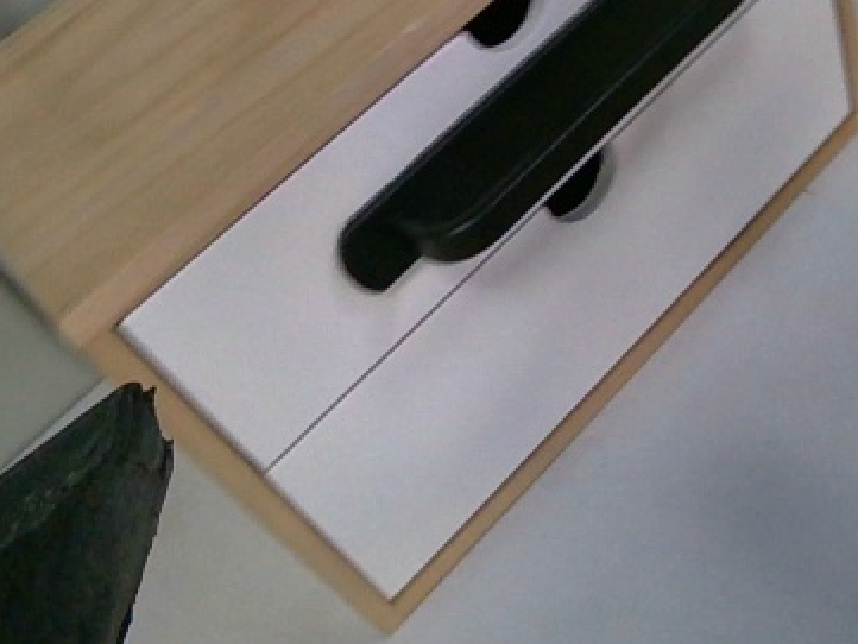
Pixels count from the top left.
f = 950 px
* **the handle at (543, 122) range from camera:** 0.307 m
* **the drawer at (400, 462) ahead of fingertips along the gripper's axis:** 0.189 m
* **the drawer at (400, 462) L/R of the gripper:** Left
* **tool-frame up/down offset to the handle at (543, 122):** 0.050 m down
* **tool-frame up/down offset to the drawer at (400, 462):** 0.179 m down
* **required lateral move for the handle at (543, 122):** Right
